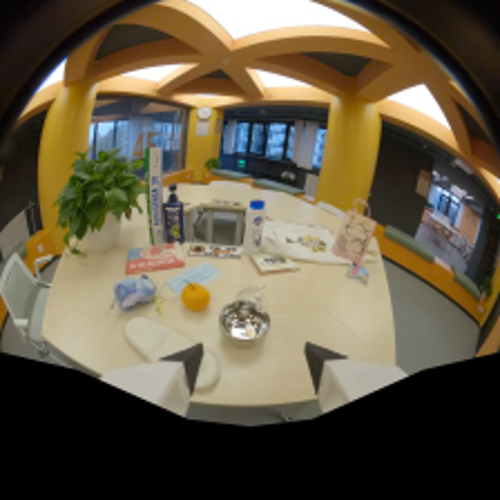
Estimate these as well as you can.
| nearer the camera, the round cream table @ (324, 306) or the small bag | the round cream table |
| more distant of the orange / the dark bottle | the dark bottle |
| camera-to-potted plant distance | 0.455m |
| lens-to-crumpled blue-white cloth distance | 0.423m |
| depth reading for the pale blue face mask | 0.598m |
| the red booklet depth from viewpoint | 0.619m |
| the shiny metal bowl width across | 0.107m |
